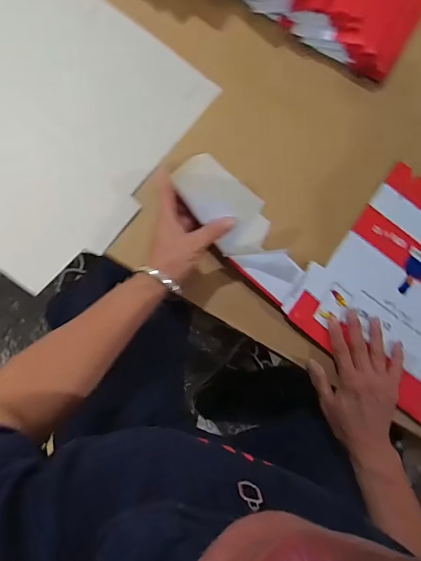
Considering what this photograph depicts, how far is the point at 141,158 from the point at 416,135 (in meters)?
0.531

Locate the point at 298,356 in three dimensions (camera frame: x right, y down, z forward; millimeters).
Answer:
(109, 94, 504)

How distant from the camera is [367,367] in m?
0.491

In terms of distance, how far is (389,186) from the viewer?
0.566m

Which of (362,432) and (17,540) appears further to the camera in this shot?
(362,432)

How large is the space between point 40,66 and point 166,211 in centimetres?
31.0

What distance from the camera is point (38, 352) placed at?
38.5cm

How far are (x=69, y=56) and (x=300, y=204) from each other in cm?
39.1

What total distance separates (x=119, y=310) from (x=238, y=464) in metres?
0.196

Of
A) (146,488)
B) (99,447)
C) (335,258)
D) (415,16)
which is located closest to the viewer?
(146,488)

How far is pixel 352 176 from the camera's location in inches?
22.30

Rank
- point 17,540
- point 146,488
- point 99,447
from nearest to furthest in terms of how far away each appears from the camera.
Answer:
point 17,540, point 146,488, point 99,447

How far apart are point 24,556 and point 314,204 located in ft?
1.655

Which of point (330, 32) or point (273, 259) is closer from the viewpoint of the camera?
point (273, 259)

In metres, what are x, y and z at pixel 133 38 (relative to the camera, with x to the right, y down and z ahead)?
(-0.107, -0.339, 0.569)

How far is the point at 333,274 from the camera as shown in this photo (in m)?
0.530

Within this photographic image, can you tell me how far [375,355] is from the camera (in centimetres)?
50.4

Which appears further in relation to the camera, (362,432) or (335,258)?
(335,258)

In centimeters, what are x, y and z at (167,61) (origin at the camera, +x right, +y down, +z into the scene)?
(-6.0, -30.7, 56.8)

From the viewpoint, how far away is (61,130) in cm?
61.4

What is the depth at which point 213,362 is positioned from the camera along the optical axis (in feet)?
3.956

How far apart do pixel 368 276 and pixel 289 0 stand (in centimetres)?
40.3

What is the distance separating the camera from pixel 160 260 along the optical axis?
0.463m
